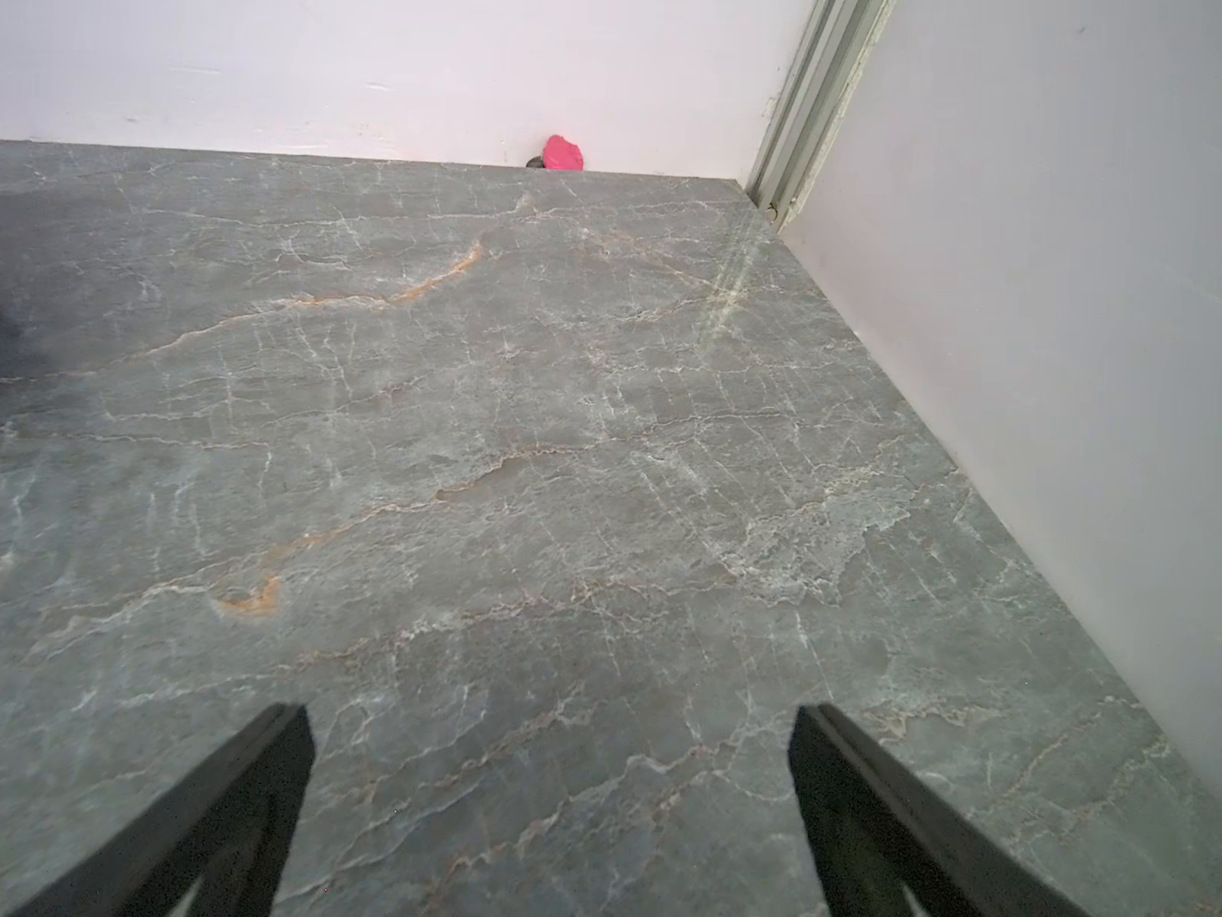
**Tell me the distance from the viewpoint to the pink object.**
That's 38.5 cm.

